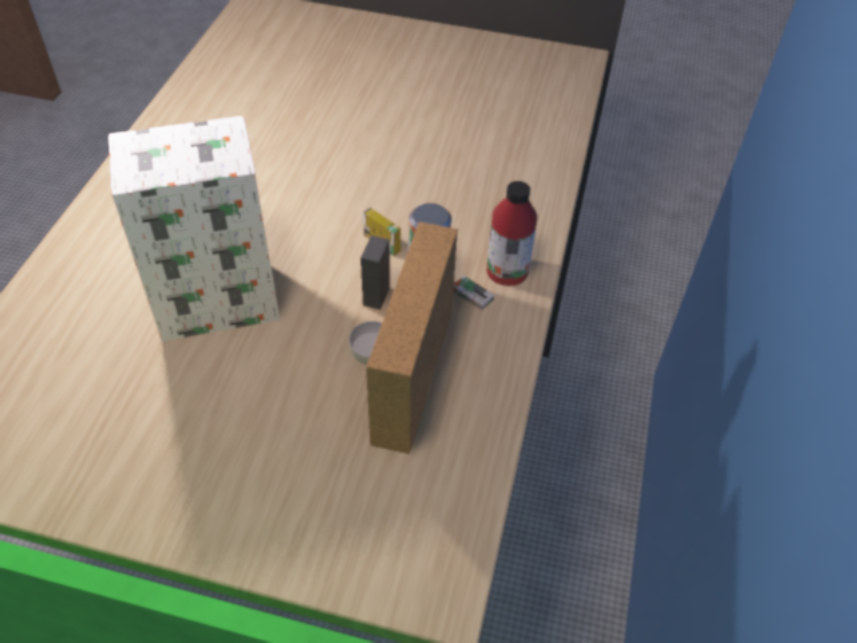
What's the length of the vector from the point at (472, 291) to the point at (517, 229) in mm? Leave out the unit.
110
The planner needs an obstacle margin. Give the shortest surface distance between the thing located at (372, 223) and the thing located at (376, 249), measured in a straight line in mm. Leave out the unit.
56
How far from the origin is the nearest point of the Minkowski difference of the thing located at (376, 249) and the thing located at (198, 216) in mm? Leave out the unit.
110
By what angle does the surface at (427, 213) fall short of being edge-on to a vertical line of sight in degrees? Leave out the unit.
90
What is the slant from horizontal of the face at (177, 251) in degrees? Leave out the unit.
90
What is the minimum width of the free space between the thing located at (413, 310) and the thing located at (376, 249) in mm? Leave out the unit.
44
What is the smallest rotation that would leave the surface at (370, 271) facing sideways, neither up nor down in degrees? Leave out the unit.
0
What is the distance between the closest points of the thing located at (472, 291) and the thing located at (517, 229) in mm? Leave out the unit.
26
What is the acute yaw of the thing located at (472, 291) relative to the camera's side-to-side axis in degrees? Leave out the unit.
41
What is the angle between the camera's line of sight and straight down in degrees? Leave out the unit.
40
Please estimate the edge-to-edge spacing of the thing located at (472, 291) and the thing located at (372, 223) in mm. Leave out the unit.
99
